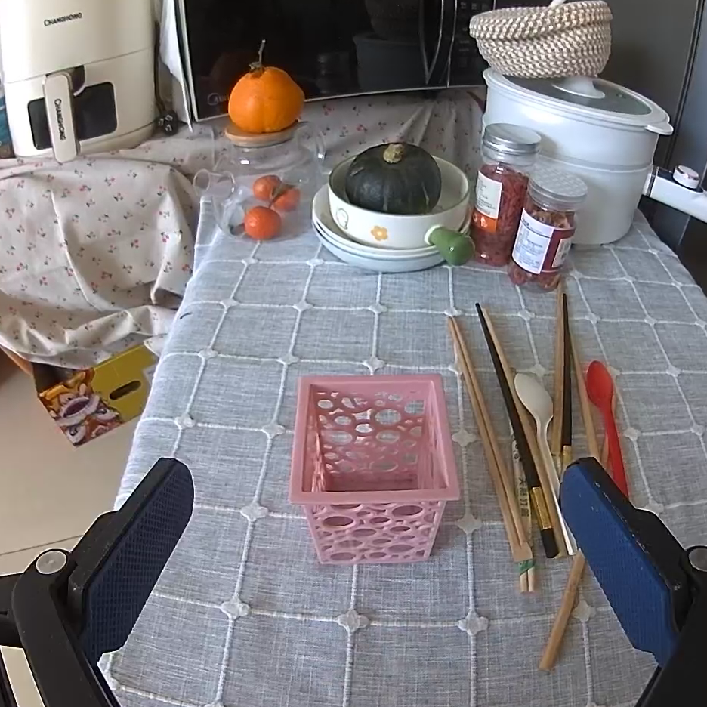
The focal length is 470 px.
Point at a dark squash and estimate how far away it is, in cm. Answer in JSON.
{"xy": [391, 178], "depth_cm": 43.8}
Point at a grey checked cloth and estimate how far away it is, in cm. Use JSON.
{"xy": [270, 673], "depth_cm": 20.9}
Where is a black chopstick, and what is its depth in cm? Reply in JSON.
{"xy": [504, 387], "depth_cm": 36.6}
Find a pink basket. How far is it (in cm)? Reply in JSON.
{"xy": [375, 468], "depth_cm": 30.2}
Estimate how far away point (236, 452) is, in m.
0.325
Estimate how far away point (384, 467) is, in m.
0.301
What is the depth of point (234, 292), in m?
0.454
